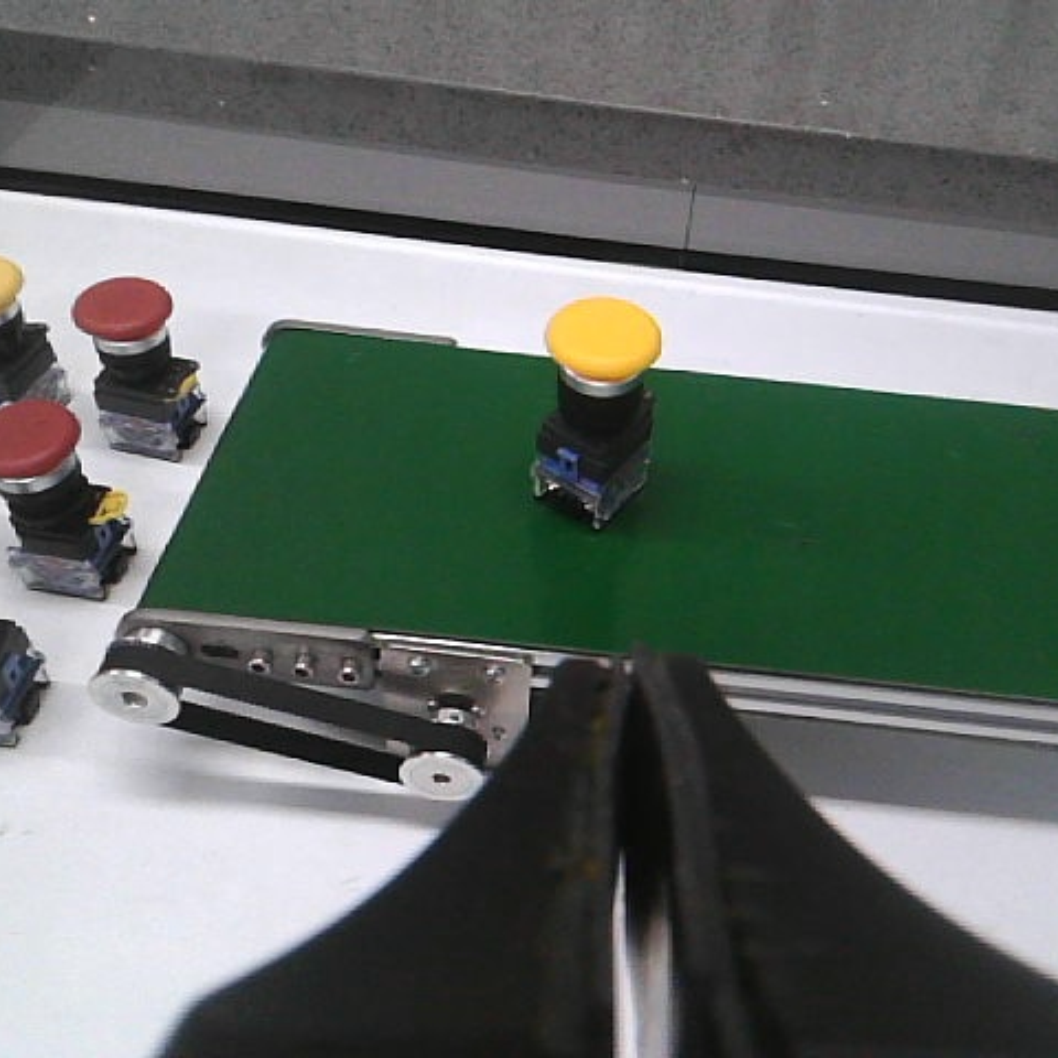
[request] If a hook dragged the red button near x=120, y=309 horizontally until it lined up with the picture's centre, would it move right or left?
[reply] right
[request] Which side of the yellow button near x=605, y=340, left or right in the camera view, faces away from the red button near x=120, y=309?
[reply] right
